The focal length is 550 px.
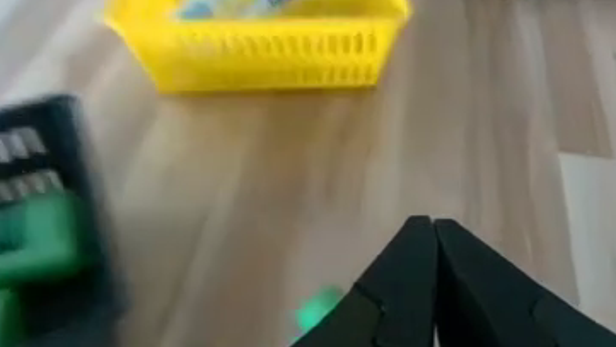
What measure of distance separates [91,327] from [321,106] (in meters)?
0.175

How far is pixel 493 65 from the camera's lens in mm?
347

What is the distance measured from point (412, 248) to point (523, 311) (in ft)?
0.081

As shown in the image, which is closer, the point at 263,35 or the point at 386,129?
the point at 263,35

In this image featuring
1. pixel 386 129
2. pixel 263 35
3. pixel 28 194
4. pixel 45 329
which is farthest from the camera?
pixel 386 129

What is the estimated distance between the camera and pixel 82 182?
0.761 feet

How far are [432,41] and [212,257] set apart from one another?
0.206m

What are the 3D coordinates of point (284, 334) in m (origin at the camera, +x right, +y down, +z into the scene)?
(-0.009, 0.067, 0.238)

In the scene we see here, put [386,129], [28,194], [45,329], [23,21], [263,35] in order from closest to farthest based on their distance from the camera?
1. [45,329]
2. [28,194]
3. [263,35]
4. [386,129]
5. [23,21]

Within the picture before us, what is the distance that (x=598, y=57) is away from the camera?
352 millimetres

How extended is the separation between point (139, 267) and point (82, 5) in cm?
21.7

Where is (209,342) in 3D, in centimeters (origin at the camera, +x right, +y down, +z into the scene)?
(-4.0, 7.0, 23.8)

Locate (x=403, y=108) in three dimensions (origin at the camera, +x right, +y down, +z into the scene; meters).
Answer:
(0.057, -0.039, 0.324)

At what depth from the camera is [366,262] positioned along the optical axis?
259 millimetres

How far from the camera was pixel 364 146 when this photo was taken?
30.5 centimetres

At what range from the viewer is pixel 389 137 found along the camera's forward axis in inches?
12.15

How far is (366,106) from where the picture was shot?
0.326 meters

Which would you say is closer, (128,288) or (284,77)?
(128,288)

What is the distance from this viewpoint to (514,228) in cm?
26.7

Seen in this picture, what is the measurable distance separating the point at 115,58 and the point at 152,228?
13.3 centimetres

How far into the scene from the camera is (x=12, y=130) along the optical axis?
25.2 cm

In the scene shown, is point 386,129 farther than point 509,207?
Yes

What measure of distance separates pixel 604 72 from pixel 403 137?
0.153 m
